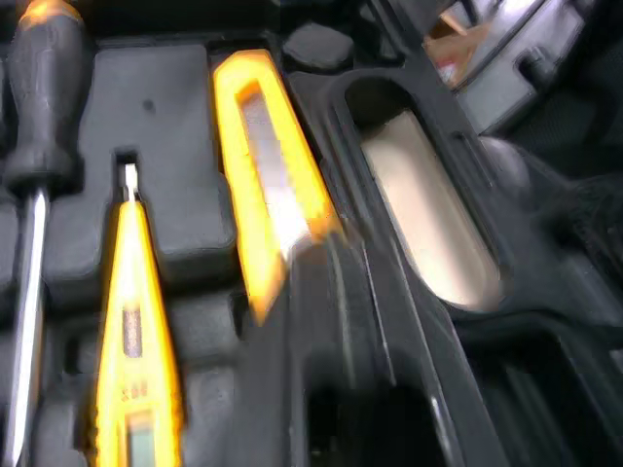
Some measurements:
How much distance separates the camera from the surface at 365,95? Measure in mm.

129 millimeters.

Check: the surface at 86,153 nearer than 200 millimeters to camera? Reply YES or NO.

YES.

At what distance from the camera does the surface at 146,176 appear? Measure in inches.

4.4 inches.

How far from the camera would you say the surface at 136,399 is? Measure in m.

0.080 meters.

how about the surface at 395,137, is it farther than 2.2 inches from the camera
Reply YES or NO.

YES.

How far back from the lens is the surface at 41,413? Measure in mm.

79 millimeters.

